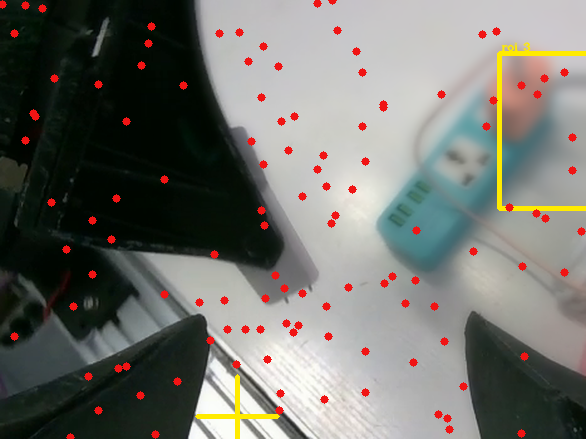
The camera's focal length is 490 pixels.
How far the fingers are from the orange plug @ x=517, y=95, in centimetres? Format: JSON {"result_cm": 23.5}
